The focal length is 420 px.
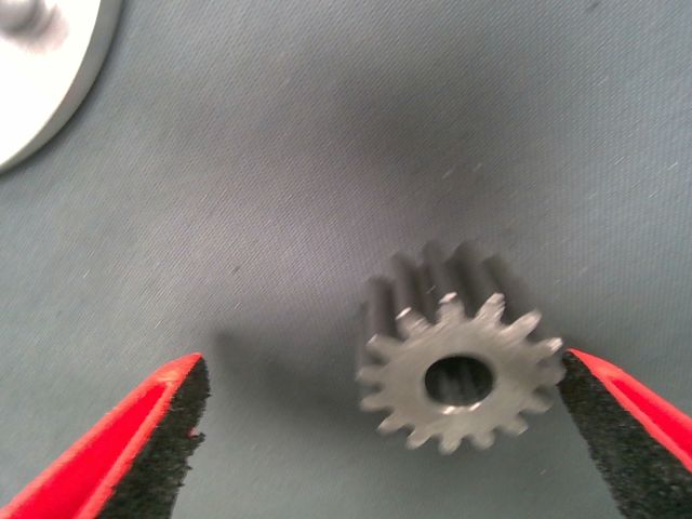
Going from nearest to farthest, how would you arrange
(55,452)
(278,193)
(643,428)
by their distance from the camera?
1. (643,428)
2. (278,193)
3. (55,452)

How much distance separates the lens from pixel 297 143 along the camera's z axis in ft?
0.290

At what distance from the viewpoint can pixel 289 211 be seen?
3.74 inches

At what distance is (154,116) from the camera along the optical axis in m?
0.086

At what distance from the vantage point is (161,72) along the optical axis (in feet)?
0.272

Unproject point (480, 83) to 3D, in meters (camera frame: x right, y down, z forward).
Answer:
(0.026, -0.036, 0.083)

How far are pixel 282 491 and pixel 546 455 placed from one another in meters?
0.085

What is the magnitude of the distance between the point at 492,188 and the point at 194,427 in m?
0.085

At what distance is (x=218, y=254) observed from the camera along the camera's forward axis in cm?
10.0

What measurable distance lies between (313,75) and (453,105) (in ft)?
0.095

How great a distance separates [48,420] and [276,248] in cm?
9.5

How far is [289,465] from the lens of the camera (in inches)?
5.21

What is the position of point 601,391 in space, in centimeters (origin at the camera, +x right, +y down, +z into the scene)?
(5.2, 2.6, 8.4)

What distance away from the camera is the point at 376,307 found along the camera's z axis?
89 mm

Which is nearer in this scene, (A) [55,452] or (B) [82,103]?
(B) [82,103]

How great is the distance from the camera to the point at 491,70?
8.2cm

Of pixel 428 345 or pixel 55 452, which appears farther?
pixel 55 452

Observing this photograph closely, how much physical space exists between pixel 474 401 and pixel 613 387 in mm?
28

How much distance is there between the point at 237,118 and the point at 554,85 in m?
0.065

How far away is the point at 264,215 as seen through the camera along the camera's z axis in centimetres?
9.6

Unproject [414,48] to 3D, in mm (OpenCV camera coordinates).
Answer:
(13, -42, 80)

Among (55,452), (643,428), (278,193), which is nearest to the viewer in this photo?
(643,428)
